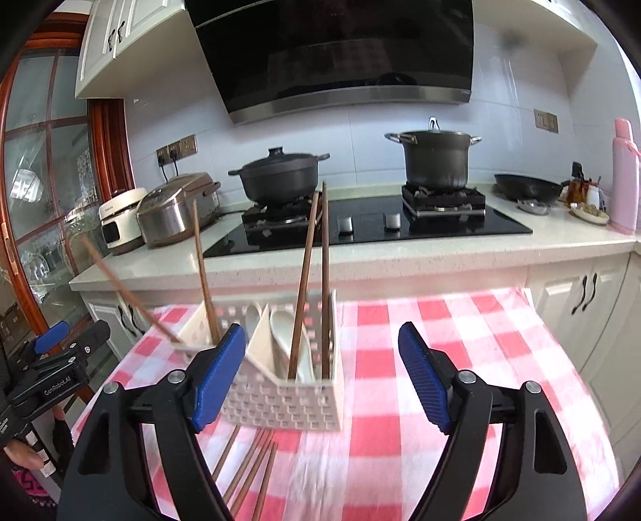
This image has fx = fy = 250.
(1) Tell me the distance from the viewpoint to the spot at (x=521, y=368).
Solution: 0.242 m
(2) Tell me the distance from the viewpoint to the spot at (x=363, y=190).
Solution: 0.916 m
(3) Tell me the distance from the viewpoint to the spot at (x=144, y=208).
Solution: 0.665 m
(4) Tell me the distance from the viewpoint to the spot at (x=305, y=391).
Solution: 0.195 m
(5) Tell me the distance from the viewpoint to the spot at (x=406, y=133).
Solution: 0.564 m
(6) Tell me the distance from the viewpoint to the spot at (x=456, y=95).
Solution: 0.644 m
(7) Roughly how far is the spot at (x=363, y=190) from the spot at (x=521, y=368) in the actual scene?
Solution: 0.811 m
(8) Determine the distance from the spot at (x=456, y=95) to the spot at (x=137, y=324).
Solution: 1.367 m
